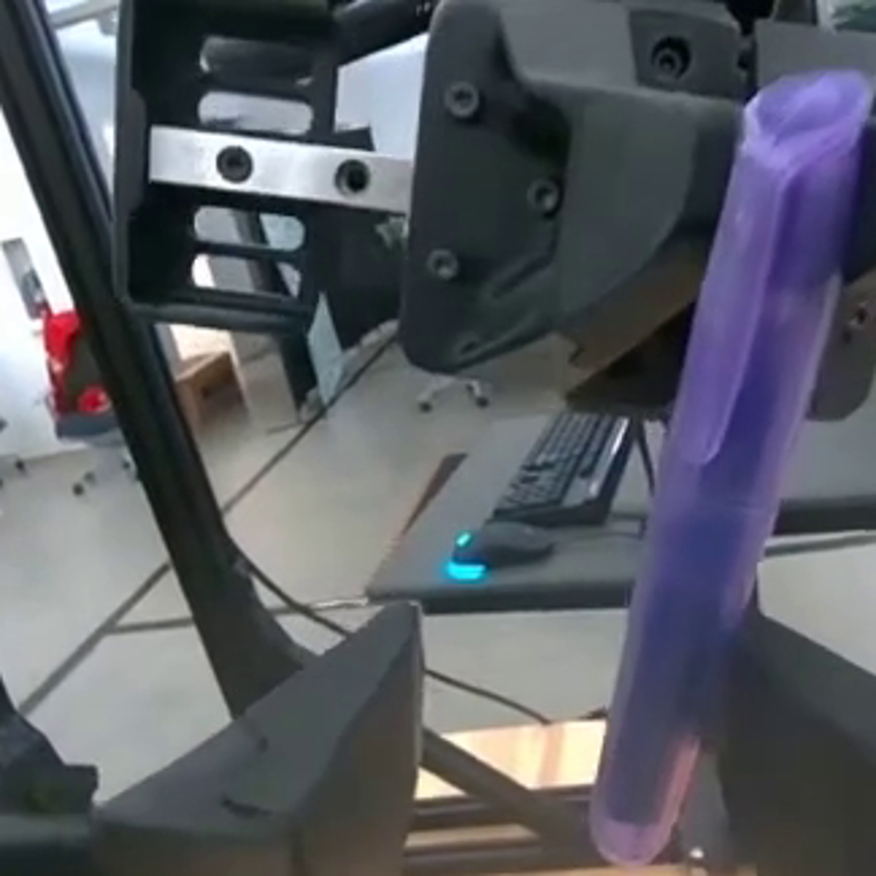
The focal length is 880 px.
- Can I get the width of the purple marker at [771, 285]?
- 1.2cm
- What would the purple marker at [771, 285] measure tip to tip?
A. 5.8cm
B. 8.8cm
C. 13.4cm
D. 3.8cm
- B. 8.8cm
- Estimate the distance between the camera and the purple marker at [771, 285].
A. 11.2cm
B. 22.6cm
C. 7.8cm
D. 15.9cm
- C. 7.8cm
